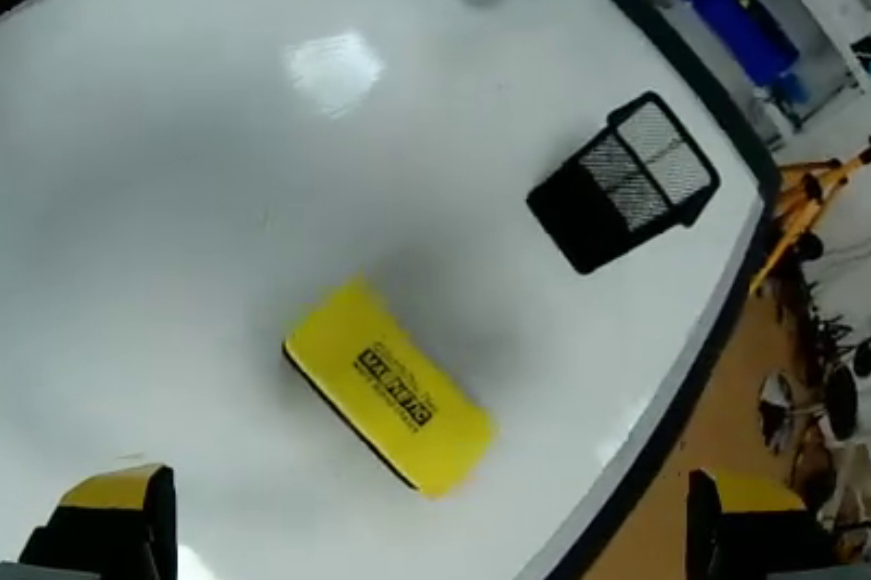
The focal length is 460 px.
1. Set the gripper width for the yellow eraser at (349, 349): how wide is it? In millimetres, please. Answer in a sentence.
In reality, the yellow eraser at (349, 349) is 50mm wide.
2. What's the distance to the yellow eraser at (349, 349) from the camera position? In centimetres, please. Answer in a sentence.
The yellow eraser at (349, 349) lies at roughly 21cm from the camera.
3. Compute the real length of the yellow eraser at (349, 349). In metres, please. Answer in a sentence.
Based on the photo, the length of the yellow eraser at (349, 349) is estimated at 0.11m.
